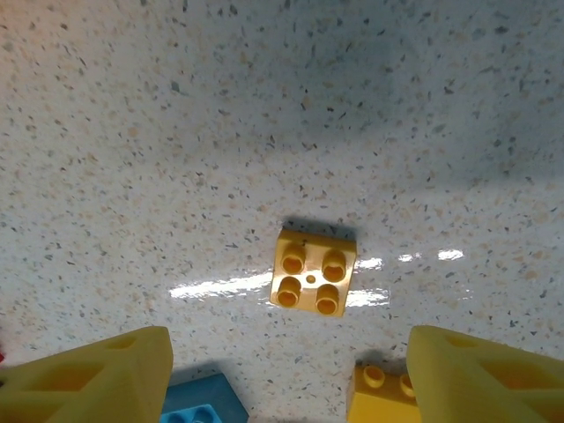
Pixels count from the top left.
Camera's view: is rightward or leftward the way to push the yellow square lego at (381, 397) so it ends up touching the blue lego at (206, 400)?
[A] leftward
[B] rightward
[A]
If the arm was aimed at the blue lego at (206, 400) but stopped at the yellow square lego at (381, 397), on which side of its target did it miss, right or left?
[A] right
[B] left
[A]
